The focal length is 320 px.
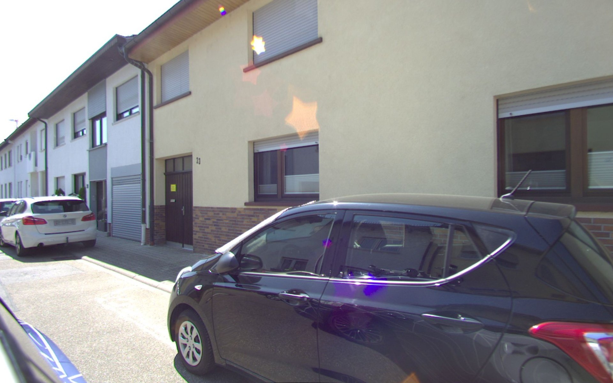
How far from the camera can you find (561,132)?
251 inches

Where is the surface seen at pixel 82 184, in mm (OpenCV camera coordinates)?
(-10023, -240, 14534)

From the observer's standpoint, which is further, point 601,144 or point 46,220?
point 46,220

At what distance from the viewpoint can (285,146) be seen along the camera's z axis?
6232mm

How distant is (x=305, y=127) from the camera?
5.69 m

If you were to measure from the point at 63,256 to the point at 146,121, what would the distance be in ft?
14.4

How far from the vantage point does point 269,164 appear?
6966mm

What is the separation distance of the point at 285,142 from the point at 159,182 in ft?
17.6

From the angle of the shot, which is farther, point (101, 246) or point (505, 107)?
point (101, 246)

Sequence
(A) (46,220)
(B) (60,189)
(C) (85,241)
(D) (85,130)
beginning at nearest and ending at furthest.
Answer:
(A) (46,220), (C) (85,241), (D) (85,130), (B) (60,189)

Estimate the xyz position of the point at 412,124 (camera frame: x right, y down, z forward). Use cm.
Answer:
(155, -89, 443)

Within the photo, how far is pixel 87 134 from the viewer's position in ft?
44.8

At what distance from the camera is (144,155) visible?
32.4ft

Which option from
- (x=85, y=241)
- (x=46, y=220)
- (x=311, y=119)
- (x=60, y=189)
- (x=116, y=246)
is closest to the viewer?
(x=311, y=119)

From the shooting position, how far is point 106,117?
40.6 feet

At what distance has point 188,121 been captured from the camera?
27.3ft

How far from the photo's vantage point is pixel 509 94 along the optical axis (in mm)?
3830

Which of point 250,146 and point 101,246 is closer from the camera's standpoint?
point 250,146

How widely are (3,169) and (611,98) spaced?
138 feet

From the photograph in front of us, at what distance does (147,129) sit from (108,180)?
359cm

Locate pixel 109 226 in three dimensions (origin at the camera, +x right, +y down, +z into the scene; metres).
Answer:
(-7.21, 1.33, 11.96)

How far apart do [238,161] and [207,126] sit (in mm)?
1553

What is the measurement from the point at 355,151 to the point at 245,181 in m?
2.73
